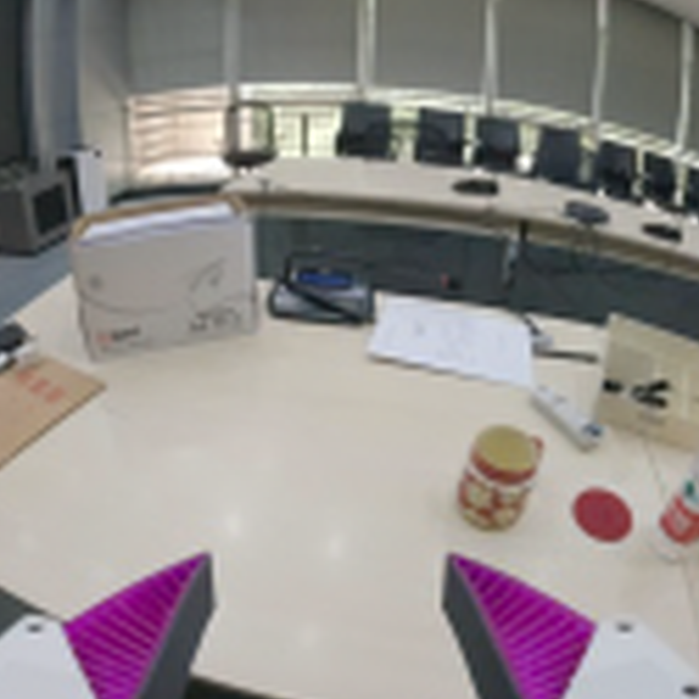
Operator: Camera distance of the small red-lidded jar at 500,472 (millimetres)? Answer in JSON.
Robot: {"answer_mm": 484}
Operator: depth of the pale table at 237,455
Answer in millimetres. Answer in JSON.
Robot: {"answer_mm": 609}
Operator: Which one is more in the foreground, pixel 567,25 or pixel 215,478? Answer in JSON.
Robot: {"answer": "pixel 215,478"}
Operator: How far back from the lens is pixel 422,321 (millimetres)? Answer in JSON.
Robot: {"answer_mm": 913}
Operator: Distance, pixel 567,25 to pixel 366,164 (millimetres)? Answer in JSON.
Robot: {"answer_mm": 3667}
